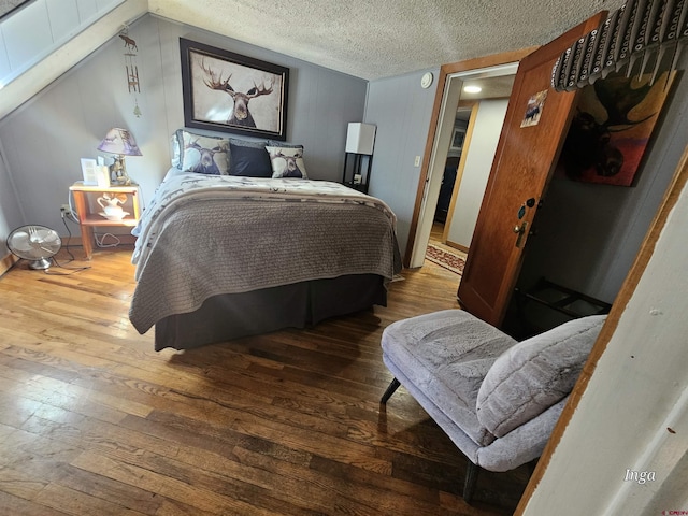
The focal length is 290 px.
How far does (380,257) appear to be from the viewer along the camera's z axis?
6.89 feet

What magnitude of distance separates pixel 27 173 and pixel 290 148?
230 cm

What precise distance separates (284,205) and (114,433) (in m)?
1.31

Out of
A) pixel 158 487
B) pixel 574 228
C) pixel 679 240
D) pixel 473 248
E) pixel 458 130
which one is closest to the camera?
pixel 679 240

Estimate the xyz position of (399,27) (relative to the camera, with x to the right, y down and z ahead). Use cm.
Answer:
(41, -172, 214)

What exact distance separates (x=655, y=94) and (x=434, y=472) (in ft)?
6.95

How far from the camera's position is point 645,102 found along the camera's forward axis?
1.50m

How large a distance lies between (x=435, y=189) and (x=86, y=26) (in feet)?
10.4

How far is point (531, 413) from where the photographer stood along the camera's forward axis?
32.9 inches

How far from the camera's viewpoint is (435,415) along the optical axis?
1134 millimetres

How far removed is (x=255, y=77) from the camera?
121 inches

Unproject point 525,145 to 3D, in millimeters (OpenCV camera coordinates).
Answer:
(1201, -745, 1902)

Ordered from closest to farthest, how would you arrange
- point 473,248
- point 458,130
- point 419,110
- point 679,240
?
point 679,240, point 473,248, point 419,110, point 458,130

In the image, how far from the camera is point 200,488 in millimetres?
1022

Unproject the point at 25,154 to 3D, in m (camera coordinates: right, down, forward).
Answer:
(-2.70, -0.88, 2.43)

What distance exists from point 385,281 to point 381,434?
1.11 metres

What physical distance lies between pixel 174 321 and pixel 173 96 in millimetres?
2430

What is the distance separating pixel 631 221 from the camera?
1.60m

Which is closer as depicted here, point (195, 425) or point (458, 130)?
point (195, 425)

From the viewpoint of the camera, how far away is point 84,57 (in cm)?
242

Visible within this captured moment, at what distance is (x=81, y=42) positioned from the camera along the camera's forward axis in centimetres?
218

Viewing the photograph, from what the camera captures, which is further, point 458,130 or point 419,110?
point 458,130

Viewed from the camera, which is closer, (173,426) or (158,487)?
(158,487)
